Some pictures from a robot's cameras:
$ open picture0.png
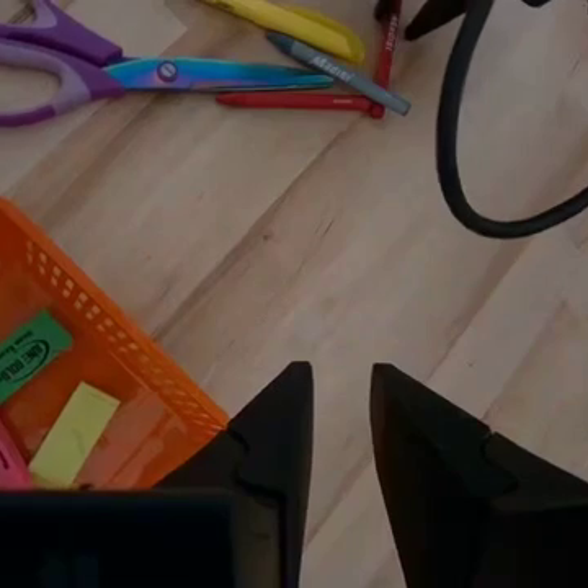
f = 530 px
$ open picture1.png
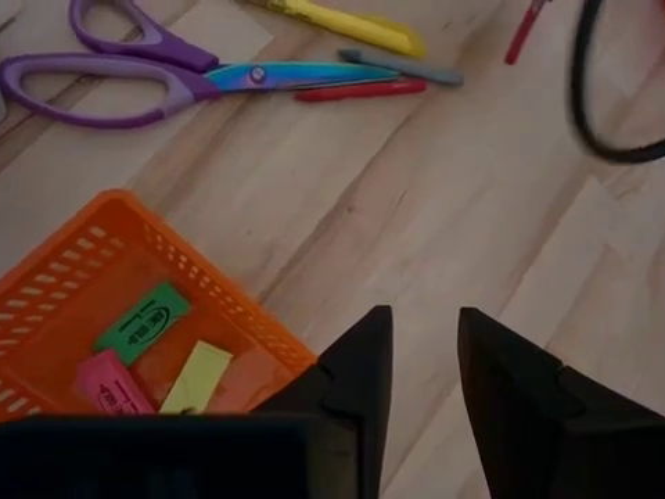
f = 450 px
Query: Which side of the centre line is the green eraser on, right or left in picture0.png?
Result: left
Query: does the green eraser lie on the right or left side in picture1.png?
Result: left
